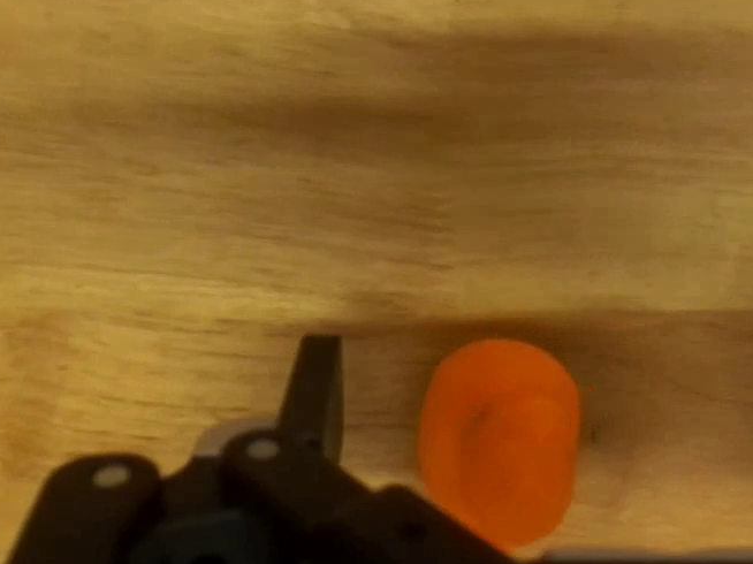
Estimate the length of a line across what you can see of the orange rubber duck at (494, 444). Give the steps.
Real size ~ 3.5 cm
Opposite edges: (417, 435), (577, 454)
Apparent size = sqrt((577 - 417)**2 + (454 - 435)**2) = 161 px
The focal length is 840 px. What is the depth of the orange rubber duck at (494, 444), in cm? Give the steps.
Distance from the camera = focal length * real size / apparent size = 840 * 3.5 / 161 = 18.3 cm
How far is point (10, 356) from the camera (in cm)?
20.9
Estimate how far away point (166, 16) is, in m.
0.189
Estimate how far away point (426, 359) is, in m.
0.208
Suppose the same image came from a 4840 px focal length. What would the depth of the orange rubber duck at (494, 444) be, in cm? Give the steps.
Distance from the camera = focal length * real size / apparent size = 4840 * 3.5 / 161 = 105.2 cm
